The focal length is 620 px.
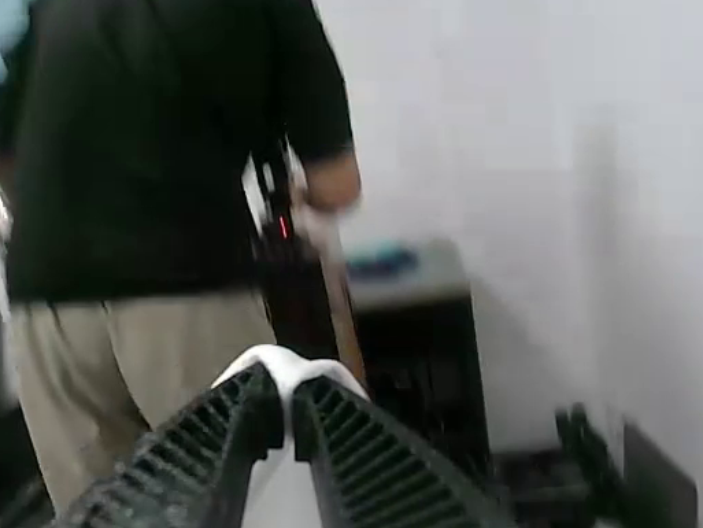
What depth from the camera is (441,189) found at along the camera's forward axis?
1330 millimetres

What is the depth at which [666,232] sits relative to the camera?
0.930m

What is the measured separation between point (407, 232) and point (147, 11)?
2.640 ft

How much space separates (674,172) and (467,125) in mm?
462

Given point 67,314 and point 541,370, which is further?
point 541,370

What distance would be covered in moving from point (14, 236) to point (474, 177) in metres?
0.877

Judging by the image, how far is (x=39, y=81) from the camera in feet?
2.221

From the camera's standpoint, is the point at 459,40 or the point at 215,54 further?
the point at 459,40

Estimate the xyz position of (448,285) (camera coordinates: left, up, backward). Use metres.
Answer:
(-0.187, -0.042, -1.209)

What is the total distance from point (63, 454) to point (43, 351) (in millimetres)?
126

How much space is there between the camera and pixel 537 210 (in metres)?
1.253

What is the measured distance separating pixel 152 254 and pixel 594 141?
746 mm

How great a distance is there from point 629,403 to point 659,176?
43.0 cm

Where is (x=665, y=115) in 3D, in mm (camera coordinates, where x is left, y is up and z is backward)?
(-428, 202, -877)

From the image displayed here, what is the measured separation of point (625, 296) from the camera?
1069mm

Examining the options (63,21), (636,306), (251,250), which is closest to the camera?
(63,21)

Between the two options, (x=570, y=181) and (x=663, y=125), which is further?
(x=570, y=181)

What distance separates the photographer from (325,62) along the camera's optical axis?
0.765m

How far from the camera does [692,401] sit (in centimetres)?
95.0

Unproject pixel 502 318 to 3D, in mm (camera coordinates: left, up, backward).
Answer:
(-320, -117, -1340)

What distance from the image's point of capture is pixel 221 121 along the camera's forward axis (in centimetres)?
71.8

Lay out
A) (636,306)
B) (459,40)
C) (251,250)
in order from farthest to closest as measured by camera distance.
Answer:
1. (459,40)
2. (636,306)
3. (251,250)

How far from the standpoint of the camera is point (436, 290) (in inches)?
47.77
